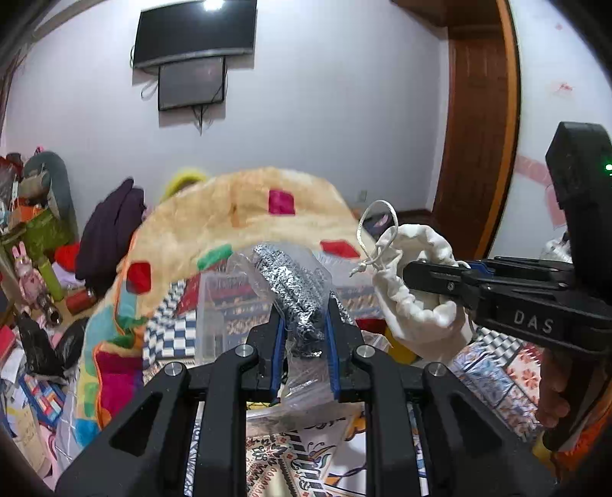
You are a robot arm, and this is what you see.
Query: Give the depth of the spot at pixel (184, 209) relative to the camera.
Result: 63.8 cm
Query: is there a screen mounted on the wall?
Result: Yes, there's a dark screen mounted high on the back wall.
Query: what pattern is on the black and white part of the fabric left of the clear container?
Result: It has a checkered pattern.
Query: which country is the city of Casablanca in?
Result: Morocco
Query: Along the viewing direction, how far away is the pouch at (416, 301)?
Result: 13.5 cm
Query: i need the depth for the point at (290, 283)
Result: 11.0 cm
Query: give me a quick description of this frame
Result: A black gripper holds a crinkly silver item in clear plastic over a cluttered, colorful patterned surface, with a second black device holding a whitish drawstring bag on the right and screens on the wall behind.
